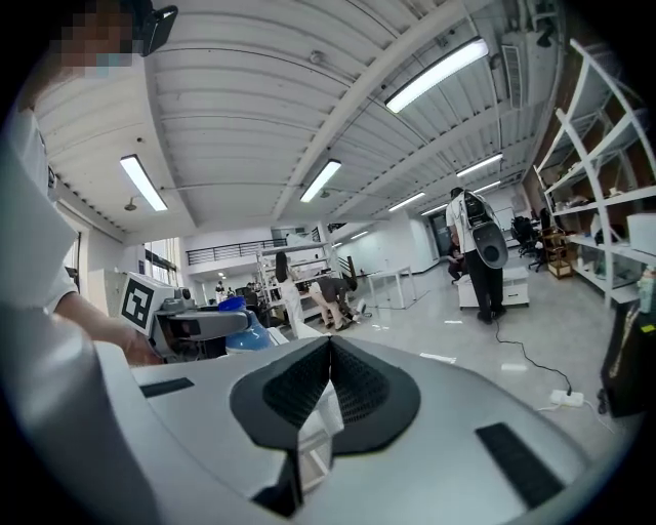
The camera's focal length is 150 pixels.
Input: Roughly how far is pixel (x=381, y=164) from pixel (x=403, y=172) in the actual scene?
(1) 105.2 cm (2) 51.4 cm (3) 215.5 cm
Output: (2) 51.4 cm
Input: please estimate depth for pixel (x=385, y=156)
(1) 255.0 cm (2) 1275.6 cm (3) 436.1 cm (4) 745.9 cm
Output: (1) 255.0 cm
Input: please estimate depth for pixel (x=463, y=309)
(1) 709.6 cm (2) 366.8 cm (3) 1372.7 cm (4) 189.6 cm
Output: (4) 189.6 cm
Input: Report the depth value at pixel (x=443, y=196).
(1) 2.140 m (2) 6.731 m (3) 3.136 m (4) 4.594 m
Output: (4) 4.594 m
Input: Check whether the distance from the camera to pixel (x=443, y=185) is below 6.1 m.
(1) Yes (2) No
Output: (1) Yes
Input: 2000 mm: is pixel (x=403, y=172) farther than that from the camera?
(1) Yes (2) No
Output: (1) Yes
